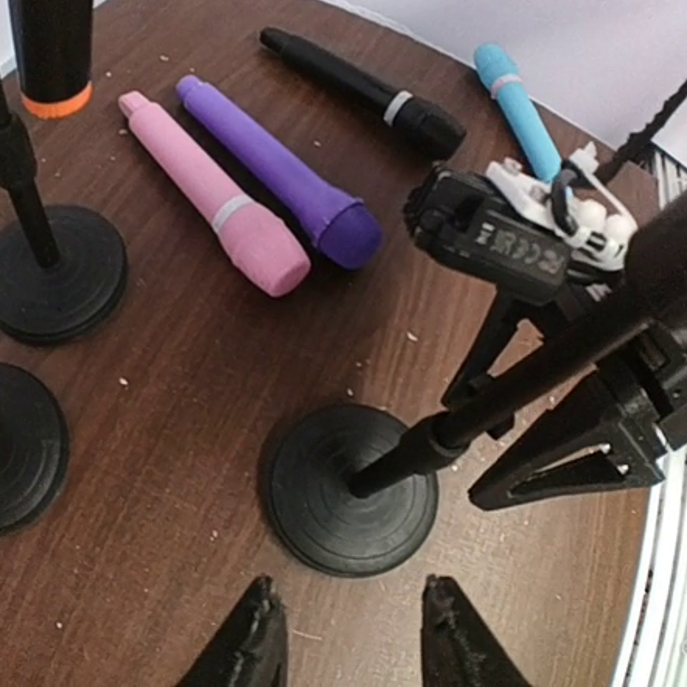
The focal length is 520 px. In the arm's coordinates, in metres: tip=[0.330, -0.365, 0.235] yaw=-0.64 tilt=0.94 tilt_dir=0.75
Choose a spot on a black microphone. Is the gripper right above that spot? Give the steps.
Black microphone: at (420, 120)
Going straight down, the gripper lands at: (266, 590)
Error right in the image ~ 0.104 m
Error up in the image ~ 0.379 m
Image right, in the arm's axes = (cos(yaw), sin(yaw)) = (cos(-0.64), sin(-0.64)) = (0.802, -0.597)
Image up, in the arm's axes = (-sin(yaw), cos(yaw)) = (0.597, 0.802)
Move = error right * image right + error up * image up = 0.104 * (0.802, -0.597) + 0.379 * (0.597, 0.802) = (0.310, 0.242) m
Target = tip + move = (0.330, -0.365) + (0.310, 0.242) = (0.640, -0.123) m
Length of the move = sqrt(0.310**2 + 0.242**2) = 0.393 m
Lined up (within 0.02 m)? 0.393 >= 0.02, so no
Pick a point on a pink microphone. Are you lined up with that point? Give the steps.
Pink microphone: at (261, 244)
Going straight down, the gripper lands at: (266, 590)
Error right in the image ~ -0.020 m
Error up in the image ~ 0.213 m
Image right, in the arm's axes = (cos(yaw), sin(yaw)) = (cos(-0.64), sin(-0.64)) = (0.802, -0.597)
Image up, in the arm's axes = (-sin(yaw), cos(yaw)) = (0.597, 0.802)
Move = error right * image right + error up * image up = -0.020 * (0.802, -0.597) + 0.213 * (0.597, 0.802) = (0.111, 0.183) m
Target = tip + move = (0.330, -0.365) + (0.111, 0.183) = (0.441, -0.182) m
Length of the move = sqrt(0.111**2 + 0.183**2) = 0.214 m
Lined up (within 0.02 m)? 0.214 >= 0.02, so no
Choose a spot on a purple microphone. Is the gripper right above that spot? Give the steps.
Purple microphone: at (338, 221)
Going straight down, the gripper lands at: (266, 590)
Error right in the image ~ 0.030 m
Error up in the image ~ 0.241 m
Image right, in the arm's axes = (cos(yaw), sin(yaw)) = (cos(-0.64), sin(-0.64)) = (0.802, -0.597)
Image up, in the arm's axes = (-sin(yaw), cos(yaw)) = (0.597, 0.802)
Move = error right * image right + error up * image up = 0.030 * (0.802, -0.597) + 0.241 * (0.597, 0.802) = (0.168, 0.175) m
Target = tip + move = (0.330, -0.365) + (0.168, 0.175) = (0.498, -0.190) m
Length of the move = sqrt(0.168**2 + 0.175**2) = 0.243 m
Lined up (within 0.02 m)? 0.243 >= 0.02, so no
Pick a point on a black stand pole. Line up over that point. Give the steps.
Black stand pole: at (53, 275)
Going straight down, the gripper lands at: (266, 590)
Error right in the image ~ -0.161 m
Error up in the image ~ 0.181 m
Image right, in the arm's axes = (cos(yaw), sin(yaw)) = (cos(-0.64), sin(-0.64)) = (0.802, -0.597)
Image up, in the arm's axes = (-sin(yaw), cos(yaw)) = (0.597, 0.802)
Move = error right * image right + error up * image up = -0.161 * (0.802, -0.597) + 0.181 * (0.597, 0.802) = (-0.021, 0.241) m
Target = tip + move = (0.330, -0.365) + (-0.021, 0.241) = (0.309, -0.124) m
Length of the move = sqrt((-0.021)**2 + 0.241**2) = 0.242 m
Lined up before moving (within 0.02 m)? 0.242 >= 0.02, so no
